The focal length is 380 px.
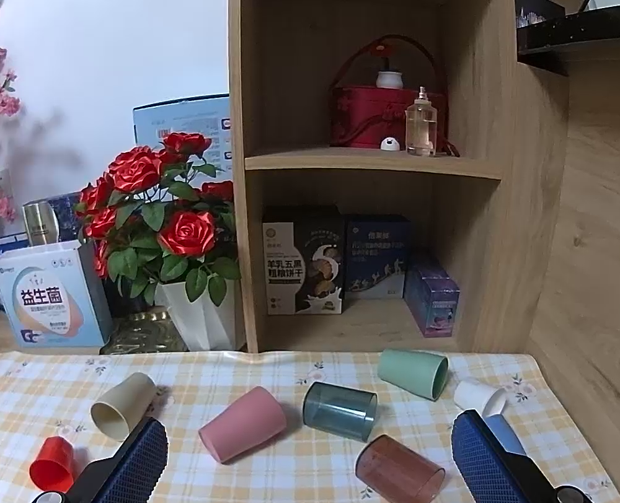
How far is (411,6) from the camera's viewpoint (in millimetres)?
759

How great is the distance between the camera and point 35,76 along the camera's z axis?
2.634ft

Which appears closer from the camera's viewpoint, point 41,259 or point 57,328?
point 41,259

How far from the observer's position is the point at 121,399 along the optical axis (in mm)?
470

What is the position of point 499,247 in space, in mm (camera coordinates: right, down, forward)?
(332, -18, 618)

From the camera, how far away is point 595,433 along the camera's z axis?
1.406 feet

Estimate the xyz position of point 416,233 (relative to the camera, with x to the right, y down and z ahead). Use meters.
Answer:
(0.275, -0.053, 0.973)

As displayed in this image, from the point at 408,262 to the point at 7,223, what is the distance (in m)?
1.20

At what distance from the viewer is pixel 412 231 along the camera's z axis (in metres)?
0.97

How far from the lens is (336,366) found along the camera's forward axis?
653 mm

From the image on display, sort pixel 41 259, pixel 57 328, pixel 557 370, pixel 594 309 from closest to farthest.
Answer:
pixel 594 309
pixel 557 370
pixel 41 259
pixel 57 328

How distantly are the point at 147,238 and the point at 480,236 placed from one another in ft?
1.88

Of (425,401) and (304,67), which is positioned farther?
(304,67)

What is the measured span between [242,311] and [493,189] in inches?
20.00

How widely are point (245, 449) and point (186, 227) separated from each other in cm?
32.3

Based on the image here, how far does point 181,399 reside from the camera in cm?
56.6

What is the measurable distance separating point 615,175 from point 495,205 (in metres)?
0.22

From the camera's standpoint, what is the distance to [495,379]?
60.3cm

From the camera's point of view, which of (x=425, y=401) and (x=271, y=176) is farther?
(x=271, y=176)

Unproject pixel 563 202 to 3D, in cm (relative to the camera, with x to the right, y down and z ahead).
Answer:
(44.7, -10.8, 57.2)

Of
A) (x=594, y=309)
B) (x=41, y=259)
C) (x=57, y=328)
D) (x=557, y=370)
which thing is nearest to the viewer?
(x=594, y=309)

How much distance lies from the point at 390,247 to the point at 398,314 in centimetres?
16.3

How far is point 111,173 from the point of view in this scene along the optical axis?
1.881 ft
